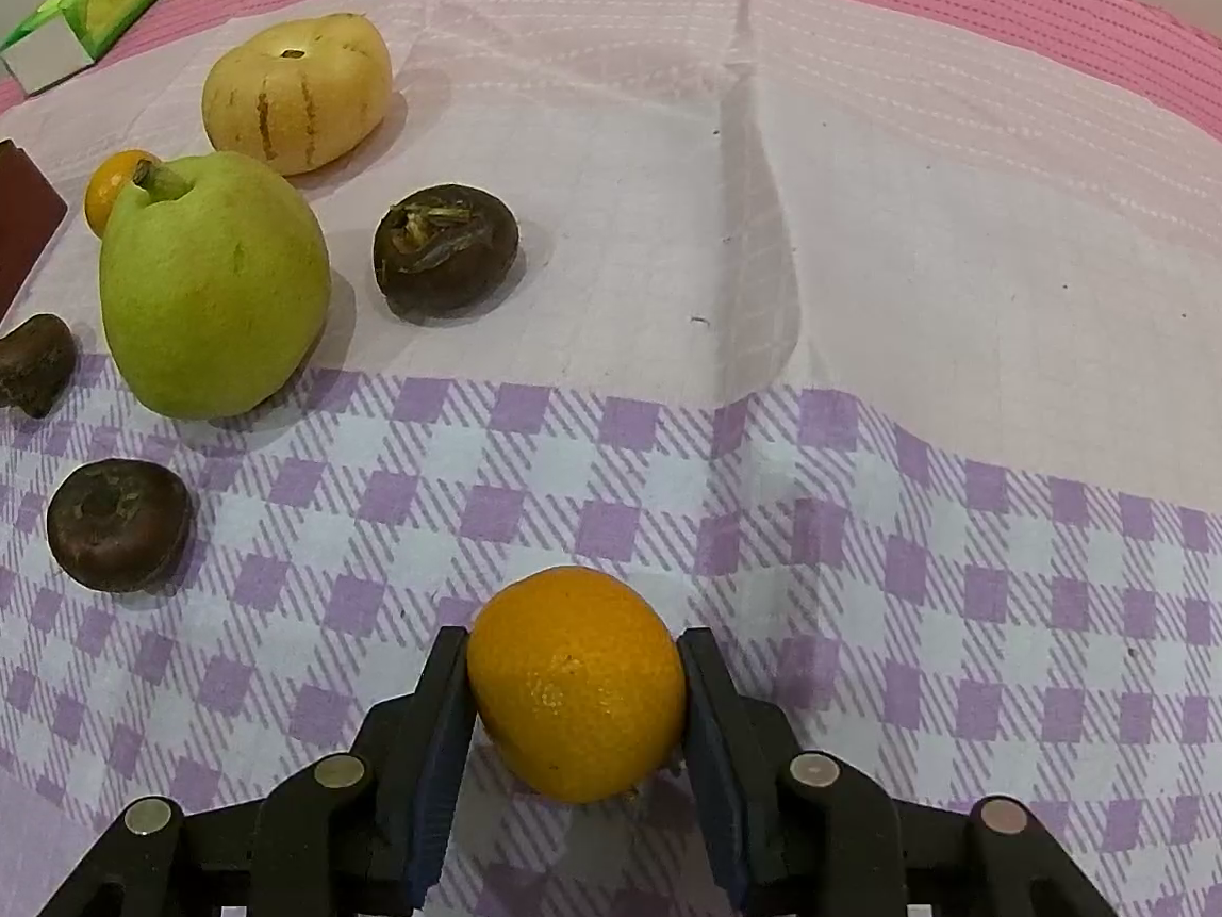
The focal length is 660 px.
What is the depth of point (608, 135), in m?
0.189
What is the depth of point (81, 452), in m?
0.164
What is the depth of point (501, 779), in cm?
12.1
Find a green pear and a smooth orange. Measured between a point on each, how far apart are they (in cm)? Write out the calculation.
Green pear: pixel (213, 258), depth ≈ 11.6 cm
Smooth orange: pixel (574, 667), depth ≈ 9.8 cm
Offset across the image ≈ 10.6 cm
Depth offset = 11.6 − 9.8 = 1.8 cm
Total distance = √(offset across the image² + depth offset²) = √(10.6² + 1.8²) = 10.8 cm
